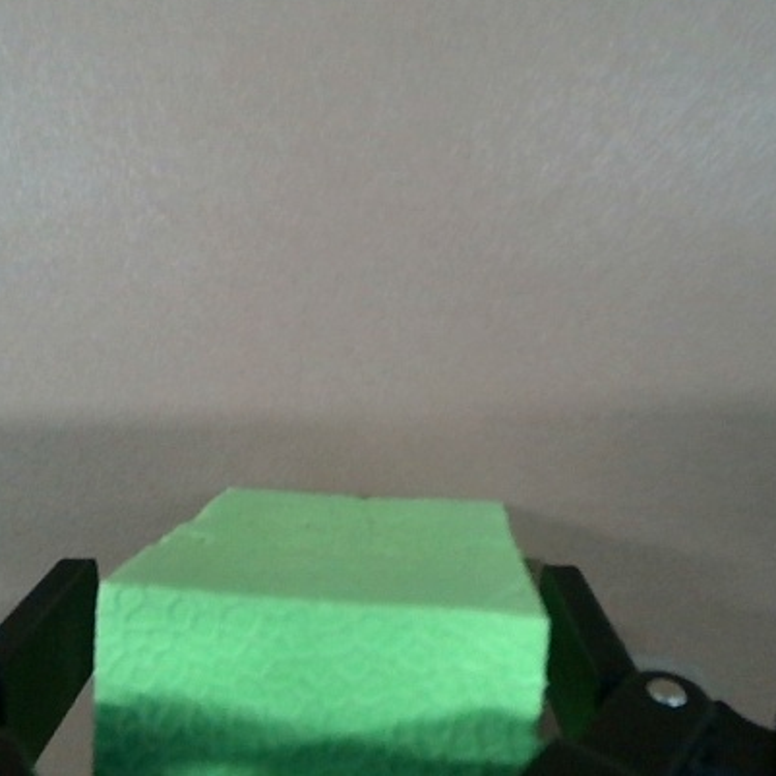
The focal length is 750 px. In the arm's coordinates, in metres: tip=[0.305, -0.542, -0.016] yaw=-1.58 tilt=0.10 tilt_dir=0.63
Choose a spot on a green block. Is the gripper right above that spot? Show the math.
Green block: at (324, 595)
Where the gripper would land: (320, 603)
Error right in the picture ≈ 0.009 m
Error up in the picture ≈ 0.025 m
Picture right, in the arm's axes = (cos(yaw), sin(yaw)) = (cos(-1.58), sin(-1.58)) = (-0.009, -1.000)
Picture up, in the arm's axes = (-sin(yaw), cos(yaw)) = (1.000, -0.009)
Move = error right × picture right + error up × picture up = 0.009 × (-0.009, -1.000) + 0.025 × (1.000, -0.009) = (0.025, -0.009) m
Goal = tip + move = (0.305, -0.542) + (0.025, -0.009) = (0.330, -0.551) m
Length of the move = √(0.025² + (-0.009)²) = 0.027 m
Lined up (within 0.02 m)? 0.027 ≥ 0.02, so no
